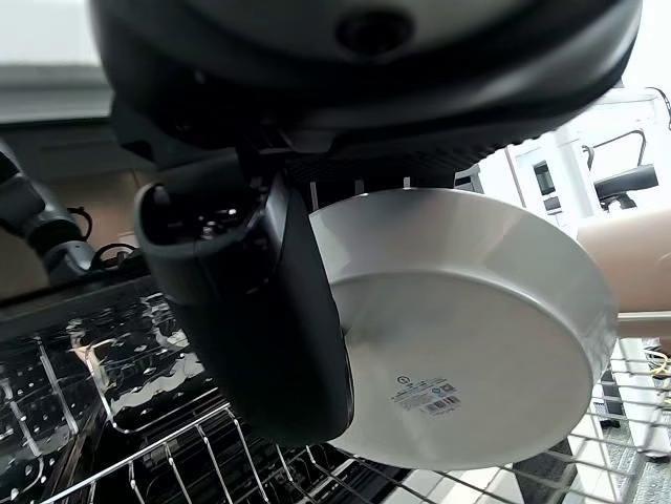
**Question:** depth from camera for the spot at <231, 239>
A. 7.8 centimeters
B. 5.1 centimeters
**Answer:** B. 5.1 centimeters

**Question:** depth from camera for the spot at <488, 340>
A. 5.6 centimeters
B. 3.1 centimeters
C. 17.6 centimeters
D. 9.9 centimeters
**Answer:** D. 9.9 centimeters

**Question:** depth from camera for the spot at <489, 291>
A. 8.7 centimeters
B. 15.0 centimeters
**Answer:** A. 8.7 centimeters

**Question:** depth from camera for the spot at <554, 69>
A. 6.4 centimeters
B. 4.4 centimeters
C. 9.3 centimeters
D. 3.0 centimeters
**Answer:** B. 4.4 centimeters

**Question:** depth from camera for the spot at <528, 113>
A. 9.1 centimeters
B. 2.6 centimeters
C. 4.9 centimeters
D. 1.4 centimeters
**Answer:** C. 4.9 centimeters

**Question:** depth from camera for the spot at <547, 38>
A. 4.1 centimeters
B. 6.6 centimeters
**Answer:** A. 4.1 centimeters

